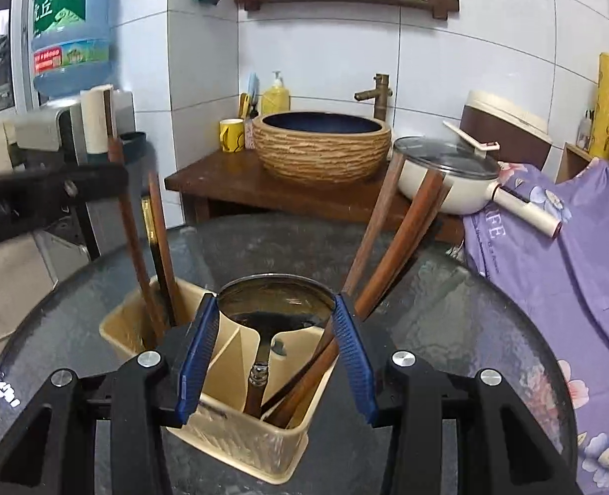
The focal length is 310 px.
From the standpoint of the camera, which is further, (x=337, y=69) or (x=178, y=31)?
(x=337, y=69)

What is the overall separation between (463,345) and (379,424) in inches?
14.20

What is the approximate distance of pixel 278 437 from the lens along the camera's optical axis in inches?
5.15

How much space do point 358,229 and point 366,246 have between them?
0.45 m

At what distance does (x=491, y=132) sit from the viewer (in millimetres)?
677

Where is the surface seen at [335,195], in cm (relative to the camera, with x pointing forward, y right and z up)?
(72.3, 7.4, 12.3)

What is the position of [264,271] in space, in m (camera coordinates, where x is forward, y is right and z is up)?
(0.479, -0.062, -0.039)

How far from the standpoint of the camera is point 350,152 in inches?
26.59

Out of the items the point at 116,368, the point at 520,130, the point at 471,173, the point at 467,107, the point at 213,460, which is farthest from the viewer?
the point at 467,107

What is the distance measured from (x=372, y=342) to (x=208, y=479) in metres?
0.24

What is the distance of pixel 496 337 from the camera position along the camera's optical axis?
0.37 meters

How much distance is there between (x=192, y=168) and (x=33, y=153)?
0.53 metres

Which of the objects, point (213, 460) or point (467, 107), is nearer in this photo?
point (213, 460)

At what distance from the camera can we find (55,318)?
333 mm

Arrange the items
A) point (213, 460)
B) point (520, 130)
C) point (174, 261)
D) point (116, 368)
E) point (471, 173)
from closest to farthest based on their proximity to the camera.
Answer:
point (213, 460) < point (116, 368) < point (174, 261) < point (471, 173) < point (520, 130)

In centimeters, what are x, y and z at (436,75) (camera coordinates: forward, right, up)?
(84.1, 45.5, 55.5)

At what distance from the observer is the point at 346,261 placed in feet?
1.69

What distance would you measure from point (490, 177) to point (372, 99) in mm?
539

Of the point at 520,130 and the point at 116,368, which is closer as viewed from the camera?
the point at 116,368

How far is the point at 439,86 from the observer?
0.86m

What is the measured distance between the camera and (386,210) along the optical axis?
15.9cm

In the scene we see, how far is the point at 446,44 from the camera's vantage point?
2.532 ft
